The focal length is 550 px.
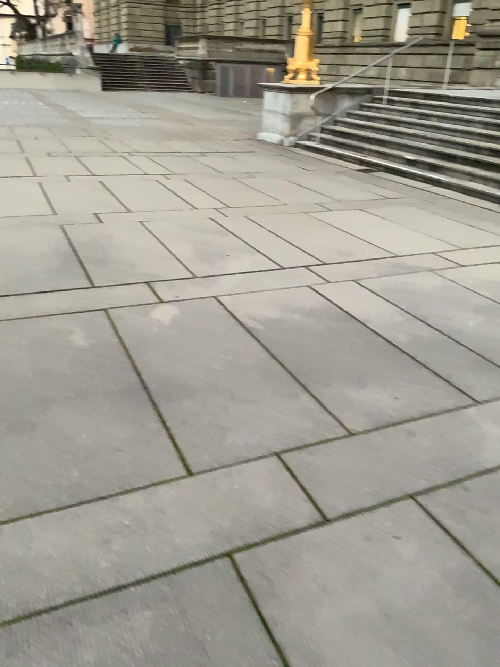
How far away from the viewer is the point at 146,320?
3377mm

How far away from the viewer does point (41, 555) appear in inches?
68.0

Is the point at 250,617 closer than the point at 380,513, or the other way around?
the point at 250,617

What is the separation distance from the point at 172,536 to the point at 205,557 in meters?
0.14

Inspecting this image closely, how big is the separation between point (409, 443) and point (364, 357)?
77cm

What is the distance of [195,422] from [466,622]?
1.28 metres

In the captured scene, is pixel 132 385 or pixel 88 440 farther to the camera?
pixel 132 385

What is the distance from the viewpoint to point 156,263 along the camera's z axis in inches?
170

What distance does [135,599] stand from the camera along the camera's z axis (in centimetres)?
161

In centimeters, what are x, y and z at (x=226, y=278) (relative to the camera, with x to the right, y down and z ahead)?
(-17, -35, 409)

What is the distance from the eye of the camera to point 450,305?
151 inches

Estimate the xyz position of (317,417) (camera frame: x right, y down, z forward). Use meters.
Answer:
(0.31, 0.41, 2.52)

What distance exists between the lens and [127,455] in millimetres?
2197

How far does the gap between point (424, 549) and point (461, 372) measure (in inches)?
53.4

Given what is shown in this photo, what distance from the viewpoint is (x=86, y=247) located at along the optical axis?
4.55 metres

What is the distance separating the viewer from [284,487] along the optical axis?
6.80 feet

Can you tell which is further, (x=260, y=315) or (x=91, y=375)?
(x=260, y=315)

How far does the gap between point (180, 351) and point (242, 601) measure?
1.61 meters

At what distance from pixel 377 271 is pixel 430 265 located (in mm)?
528

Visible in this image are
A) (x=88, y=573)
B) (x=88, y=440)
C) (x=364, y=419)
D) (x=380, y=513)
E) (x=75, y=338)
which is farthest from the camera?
(x=75, y=338)

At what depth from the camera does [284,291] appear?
3910 millimetres

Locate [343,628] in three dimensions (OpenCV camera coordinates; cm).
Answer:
(27, 85, 155)

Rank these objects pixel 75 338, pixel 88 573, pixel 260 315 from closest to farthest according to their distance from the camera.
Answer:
1. pixel 88 573
2. pixel 75 338
3. pixel 260 315
